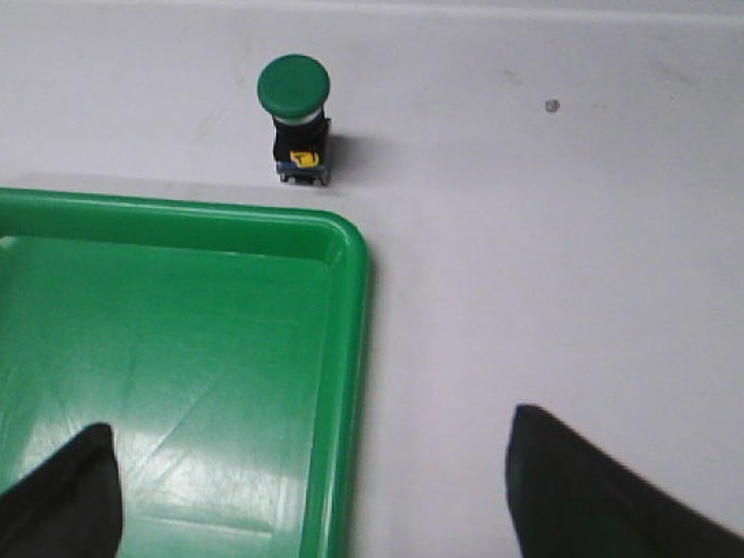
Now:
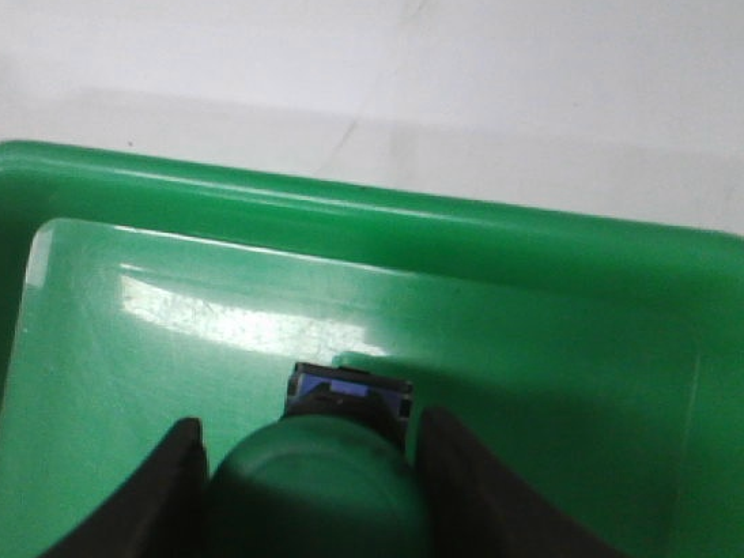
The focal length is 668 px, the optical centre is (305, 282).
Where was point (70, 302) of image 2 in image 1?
[8, 280]
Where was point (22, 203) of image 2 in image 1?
out of view
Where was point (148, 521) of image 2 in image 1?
on the gripper
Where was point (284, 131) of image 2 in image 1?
[134, 189]
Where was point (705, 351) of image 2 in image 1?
[335, 273]
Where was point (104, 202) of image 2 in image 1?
[33, 220]
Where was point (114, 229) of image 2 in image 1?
[38, 240]
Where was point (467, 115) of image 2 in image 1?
[225, 177]
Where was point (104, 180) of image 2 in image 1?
[34, 204]
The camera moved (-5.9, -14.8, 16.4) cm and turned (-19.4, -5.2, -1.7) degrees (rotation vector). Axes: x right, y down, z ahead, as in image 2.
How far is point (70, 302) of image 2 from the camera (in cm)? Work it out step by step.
Match in image 1: (8, 280)
Lens distortion: small
Without the rotation = (8, 280) rotated by (19.4, 5.2, 1.7) degrees = (66, 40)
Shift in y = 40 - 302 = -262 px
Pixels from centre = 40 - 282 = -242 px
Depth = (focal length × move down - pixels from centre × move ahead) / shift = (668 × (-14.8) - (-242) × 16.4) / (-262) = (-9886.4 - (-3968.8)) / (-262) = -5917.6 / (-262) = 22.6 cm
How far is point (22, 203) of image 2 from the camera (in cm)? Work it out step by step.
Match in image 1: out of view, so can't triangulate
Estimated depth ≈ 21.6 cm
